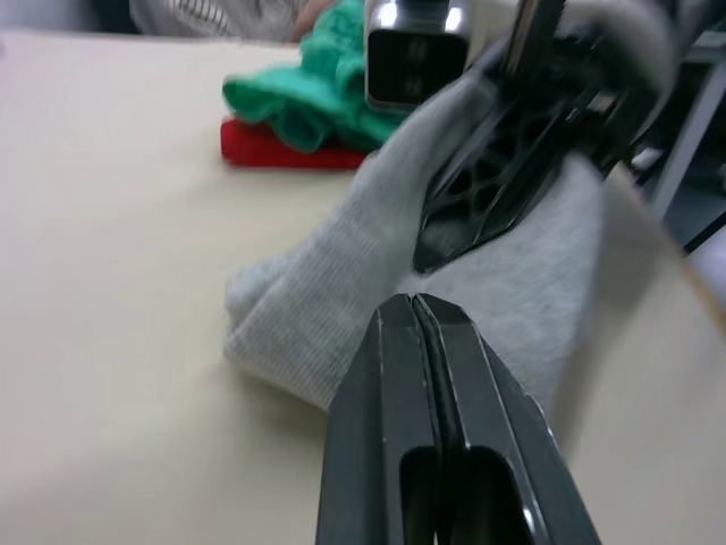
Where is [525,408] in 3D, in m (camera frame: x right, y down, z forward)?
(0.023, 0.019, 0.063)

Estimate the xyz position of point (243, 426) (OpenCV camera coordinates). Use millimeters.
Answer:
(-33, 42, 122)

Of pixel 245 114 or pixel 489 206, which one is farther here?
pixel 245 114

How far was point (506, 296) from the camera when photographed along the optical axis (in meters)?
0.113

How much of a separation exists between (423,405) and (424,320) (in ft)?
0.061

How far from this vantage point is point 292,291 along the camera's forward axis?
10.3 centimetres

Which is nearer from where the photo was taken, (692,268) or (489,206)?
(489,206)

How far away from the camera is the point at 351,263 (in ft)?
0.354

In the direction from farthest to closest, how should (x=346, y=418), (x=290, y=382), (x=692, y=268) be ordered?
(x=692, y=268)
(x=290, y=382)
(x=346, y=418)

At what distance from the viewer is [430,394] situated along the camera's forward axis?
0.063 m

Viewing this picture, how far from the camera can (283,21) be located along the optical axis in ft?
2.927

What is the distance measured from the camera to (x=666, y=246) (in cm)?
23.7

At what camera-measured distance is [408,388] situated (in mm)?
63

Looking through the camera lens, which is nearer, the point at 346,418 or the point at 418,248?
the point at 346,418

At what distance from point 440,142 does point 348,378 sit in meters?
0.088

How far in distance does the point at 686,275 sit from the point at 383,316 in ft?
0.675

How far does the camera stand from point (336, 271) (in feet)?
0.348

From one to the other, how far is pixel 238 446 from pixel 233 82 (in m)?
0.217

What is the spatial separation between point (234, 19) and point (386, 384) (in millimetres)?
988

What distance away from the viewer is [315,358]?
0.334ft

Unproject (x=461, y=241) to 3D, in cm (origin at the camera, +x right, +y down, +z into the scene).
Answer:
(2.8, -0.9, 12.7)

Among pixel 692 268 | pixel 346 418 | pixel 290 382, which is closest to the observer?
pixel 346 418

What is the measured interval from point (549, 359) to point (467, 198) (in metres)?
0.052
